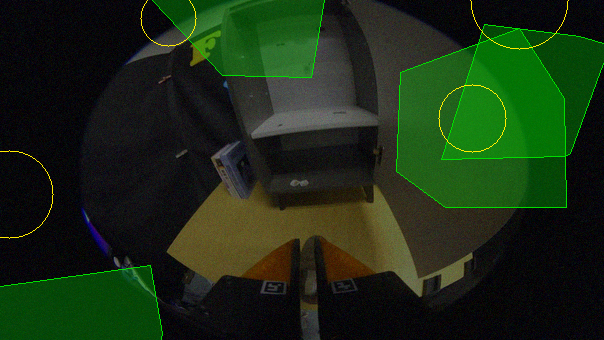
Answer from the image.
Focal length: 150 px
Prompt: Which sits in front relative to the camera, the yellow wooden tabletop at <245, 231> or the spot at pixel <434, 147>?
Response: The spot at pixel <434, 147>

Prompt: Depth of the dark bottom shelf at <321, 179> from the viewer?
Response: 0.468 m

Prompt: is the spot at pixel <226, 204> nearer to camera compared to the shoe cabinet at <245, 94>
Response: No

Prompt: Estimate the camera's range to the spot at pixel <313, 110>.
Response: 0.535 m

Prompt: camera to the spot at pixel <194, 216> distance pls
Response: 0.547 m

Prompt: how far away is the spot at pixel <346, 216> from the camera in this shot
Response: 0.469 m

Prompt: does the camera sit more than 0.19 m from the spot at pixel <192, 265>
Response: Yes

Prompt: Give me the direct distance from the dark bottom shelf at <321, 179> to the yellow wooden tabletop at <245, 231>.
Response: 0.322 m

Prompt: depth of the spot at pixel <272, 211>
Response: 0.537 m

